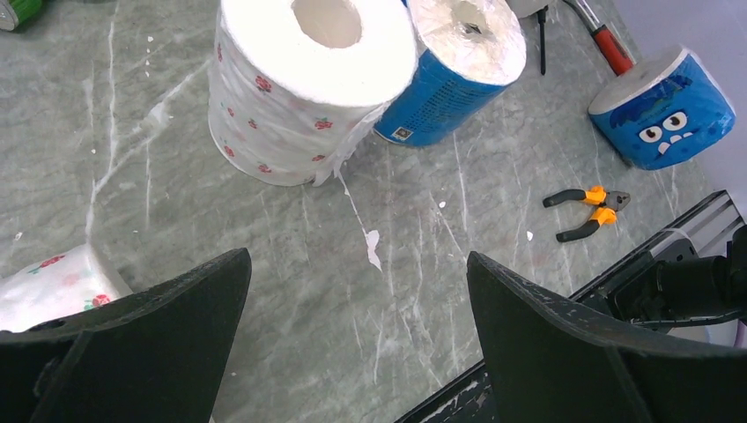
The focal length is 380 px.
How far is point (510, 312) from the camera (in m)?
0.104
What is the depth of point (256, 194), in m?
0.275
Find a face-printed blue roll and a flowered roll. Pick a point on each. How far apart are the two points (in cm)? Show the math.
Face-printed blue roll: pixel (662, 106), depth ~ 41.4 cm
Flowered roll: pixel (299, 97), depth ~ 18.2 cm
Offset in the image plane ~ 36.0 cm
Depth offset = 41.4 - 18.2 = 23.2 cm
Total distance = sqrt(offset in the image plane**2 + depth offset**2) = sqrt(36.0**2 + 23.2**2) = 42.8 cm
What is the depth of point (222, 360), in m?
0.123
